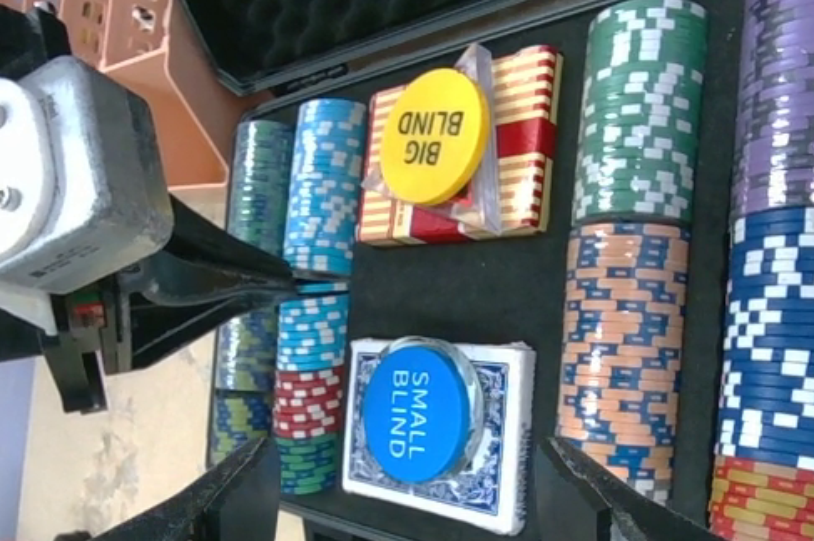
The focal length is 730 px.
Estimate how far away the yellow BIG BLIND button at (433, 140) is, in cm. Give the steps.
Real size ≈ 4.8 cm
Edge pixels: (404, 199), (466, 76)
Size in the image = √((466 − 404)² + (199 − 76)²) = 138 px
Distance = focal length × real size ÷ size in the image = 730 × 4.8 ÷ 138 = 25.4 cm
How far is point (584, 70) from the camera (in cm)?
24.8
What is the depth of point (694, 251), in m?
0.220
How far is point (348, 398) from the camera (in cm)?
32.4
